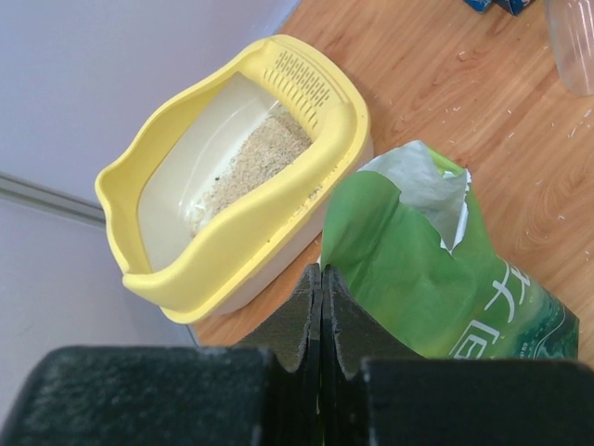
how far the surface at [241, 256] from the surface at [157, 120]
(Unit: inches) 9.7 inches
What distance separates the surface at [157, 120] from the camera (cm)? 56.0 centimetres
